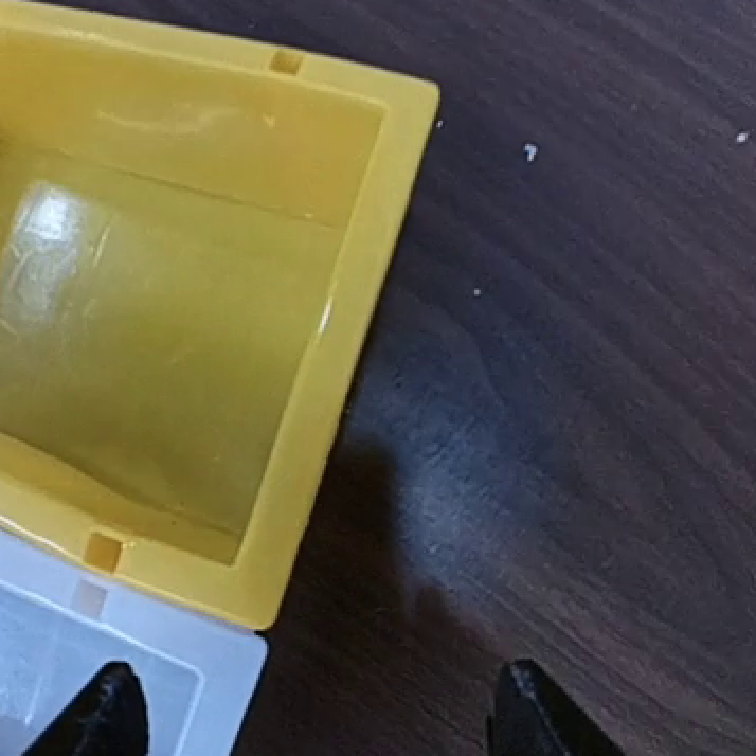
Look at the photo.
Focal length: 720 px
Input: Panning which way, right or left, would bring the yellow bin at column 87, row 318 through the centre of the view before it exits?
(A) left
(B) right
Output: A
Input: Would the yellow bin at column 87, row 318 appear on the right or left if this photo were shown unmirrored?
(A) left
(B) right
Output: A
